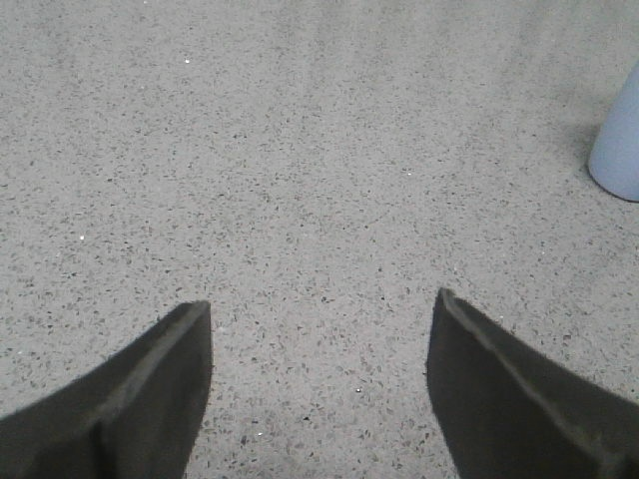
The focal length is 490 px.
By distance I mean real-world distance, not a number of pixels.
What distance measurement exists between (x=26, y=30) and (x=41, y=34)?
0.042ft

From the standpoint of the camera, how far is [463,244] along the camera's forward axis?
1.019ft

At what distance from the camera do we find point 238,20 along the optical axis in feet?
1.50

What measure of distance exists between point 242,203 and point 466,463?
23.2 centimetres

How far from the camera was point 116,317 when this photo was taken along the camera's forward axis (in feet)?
0.80

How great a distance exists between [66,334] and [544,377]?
224mm

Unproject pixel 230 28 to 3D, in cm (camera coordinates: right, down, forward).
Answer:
(-8.2, -17.1, 44.6)

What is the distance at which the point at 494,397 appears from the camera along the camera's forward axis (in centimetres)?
8.6

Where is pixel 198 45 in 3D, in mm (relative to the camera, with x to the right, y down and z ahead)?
(-104, -147, 420)

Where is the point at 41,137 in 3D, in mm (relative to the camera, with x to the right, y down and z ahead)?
(-181, -52, 321)

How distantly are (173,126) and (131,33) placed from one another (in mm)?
129

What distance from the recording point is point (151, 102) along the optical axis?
361mm

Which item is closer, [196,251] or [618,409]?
[618,409]

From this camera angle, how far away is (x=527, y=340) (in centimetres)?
27.0

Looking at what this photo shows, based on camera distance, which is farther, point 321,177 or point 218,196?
point 321,177

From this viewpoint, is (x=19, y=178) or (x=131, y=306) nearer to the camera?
(x=131, y=306)

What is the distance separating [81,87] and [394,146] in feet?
0.77

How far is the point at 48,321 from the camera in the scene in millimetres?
238

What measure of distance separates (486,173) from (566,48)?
251mm

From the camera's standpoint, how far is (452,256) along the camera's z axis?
30.3cm

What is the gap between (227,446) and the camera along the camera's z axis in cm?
21.3

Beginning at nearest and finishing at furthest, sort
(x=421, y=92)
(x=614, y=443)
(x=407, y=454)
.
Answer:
(x=614, y=443) → (x=407, y=454) → (x=421, y=92)

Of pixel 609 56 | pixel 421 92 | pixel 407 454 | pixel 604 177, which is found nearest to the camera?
pixel 407 454
